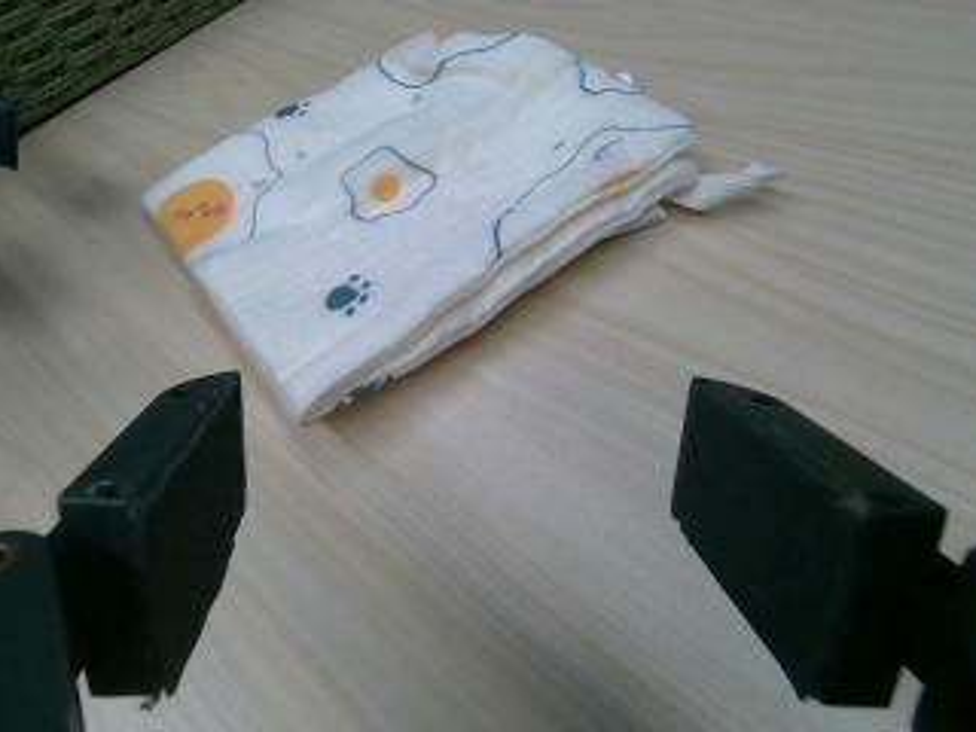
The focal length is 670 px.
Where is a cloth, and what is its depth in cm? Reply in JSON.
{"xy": [370, 218], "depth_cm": 22.1}
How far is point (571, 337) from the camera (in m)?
0.188
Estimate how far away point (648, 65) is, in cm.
25.9
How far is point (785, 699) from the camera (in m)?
0.126
